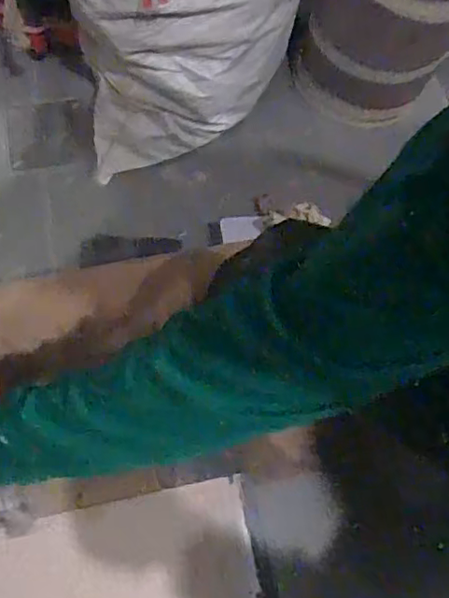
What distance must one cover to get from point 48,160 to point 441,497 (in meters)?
0.648

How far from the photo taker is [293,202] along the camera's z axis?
833 millimetres

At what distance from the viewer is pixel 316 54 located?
0.828 meters

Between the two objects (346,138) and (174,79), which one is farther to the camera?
(346,138)

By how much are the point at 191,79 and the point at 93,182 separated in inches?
8.36

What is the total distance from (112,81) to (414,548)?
65.1 cm

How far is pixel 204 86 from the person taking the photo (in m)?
0.755

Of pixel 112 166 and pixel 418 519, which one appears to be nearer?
pixel 418 519

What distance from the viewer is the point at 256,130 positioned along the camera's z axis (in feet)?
2.848

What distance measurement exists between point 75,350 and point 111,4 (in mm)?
406

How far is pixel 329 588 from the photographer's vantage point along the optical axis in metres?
0.685

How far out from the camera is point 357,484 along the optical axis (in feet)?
2.345

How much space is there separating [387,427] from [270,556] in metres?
0.190

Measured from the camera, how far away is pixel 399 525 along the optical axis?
70.6cm

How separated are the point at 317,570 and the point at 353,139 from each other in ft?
1.900

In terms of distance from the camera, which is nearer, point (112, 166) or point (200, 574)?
point (200, 574)

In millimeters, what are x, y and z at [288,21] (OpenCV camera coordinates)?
(89, -386, 766)

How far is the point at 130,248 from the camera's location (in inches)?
30.15

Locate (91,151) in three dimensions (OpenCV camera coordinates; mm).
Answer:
(-198, -222, 835)

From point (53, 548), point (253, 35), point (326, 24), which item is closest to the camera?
point (53, 548)

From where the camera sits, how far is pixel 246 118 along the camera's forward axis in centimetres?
85.5

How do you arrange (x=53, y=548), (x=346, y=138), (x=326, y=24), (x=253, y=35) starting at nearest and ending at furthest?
(x=53, y=548)
(x=253, y=35)
(x=326, y=24)
(x=346, y=138)

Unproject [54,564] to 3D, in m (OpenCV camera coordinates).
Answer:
(-0.177, 0.264, 0.645)
